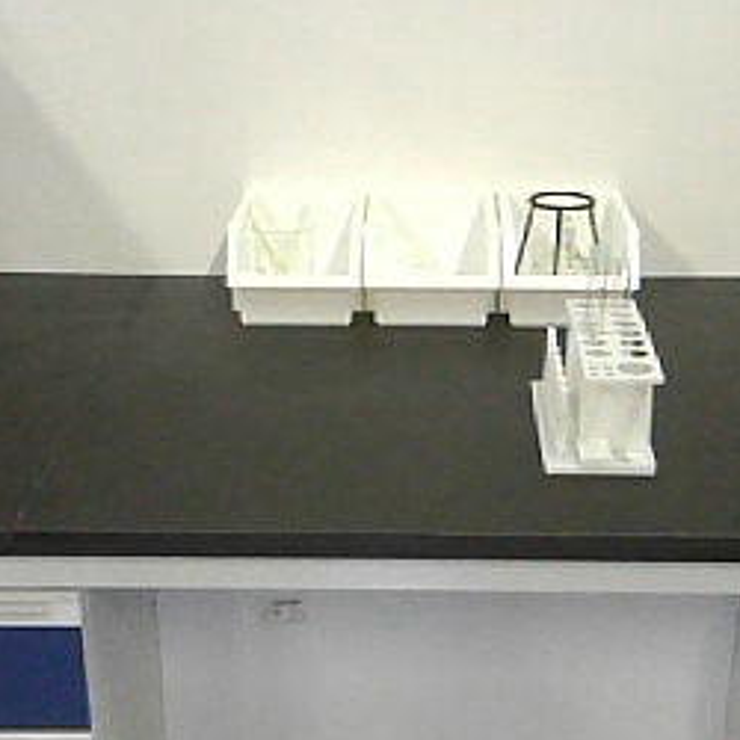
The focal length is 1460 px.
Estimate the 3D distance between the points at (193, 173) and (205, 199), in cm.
3.7
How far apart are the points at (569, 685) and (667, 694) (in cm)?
11.3
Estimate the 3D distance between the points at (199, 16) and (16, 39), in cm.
22.9
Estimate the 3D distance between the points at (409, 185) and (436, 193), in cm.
3.5
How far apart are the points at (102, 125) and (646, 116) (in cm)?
67.2
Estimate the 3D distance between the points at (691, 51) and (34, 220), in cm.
83.7
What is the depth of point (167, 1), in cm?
174.5
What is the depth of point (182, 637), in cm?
167.6
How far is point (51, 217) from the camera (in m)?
1.84
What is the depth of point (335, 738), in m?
1.73
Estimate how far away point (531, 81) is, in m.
1.77
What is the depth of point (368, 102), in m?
1.78
